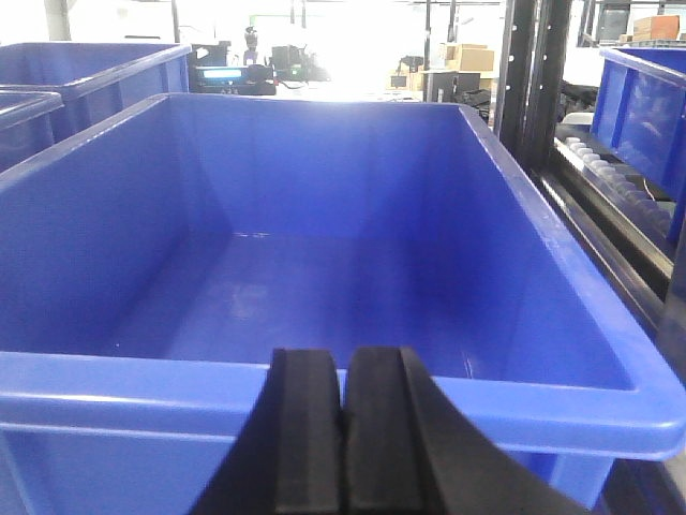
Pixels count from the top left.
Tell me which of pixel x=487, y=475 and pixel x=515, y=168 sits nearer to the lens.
pixel x=487, y=475
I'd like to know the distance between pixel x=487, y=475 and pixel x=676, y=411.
about 14.2 cm
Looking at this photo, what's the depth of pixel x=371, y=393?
about 9.2 cm
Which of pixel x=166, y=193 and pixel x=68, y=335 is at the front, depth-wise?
pixel x=68, y=335
